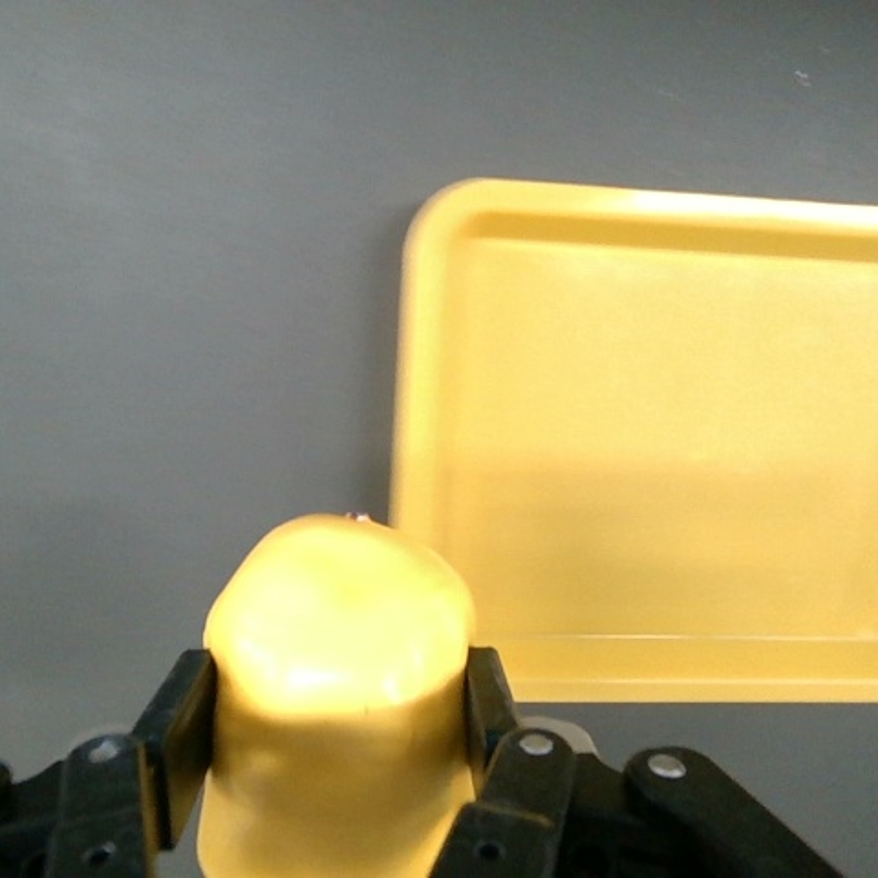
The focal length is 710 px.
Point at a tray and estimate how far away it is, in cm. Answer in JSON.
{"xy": [679, 449], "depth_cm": 38.4}
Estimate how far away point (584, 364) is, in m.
0.370
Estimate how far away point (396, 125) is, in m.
0.343
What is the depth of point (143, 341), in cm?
35.4
